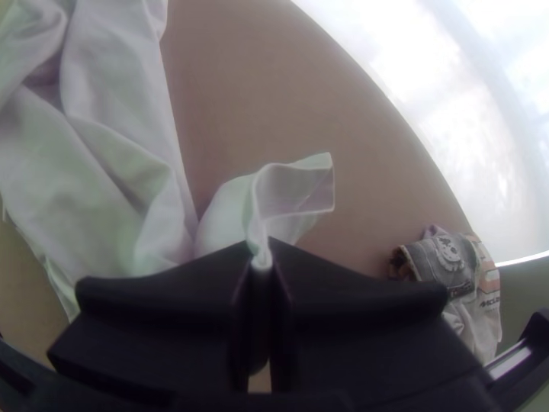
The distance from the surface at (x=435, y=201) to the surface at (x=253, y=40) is 38 cm.
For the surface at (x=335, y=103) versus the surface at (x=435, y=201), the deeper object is the surface at (x=435, y=201).
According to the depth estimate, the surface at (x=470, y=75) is 40 cm from the camera.
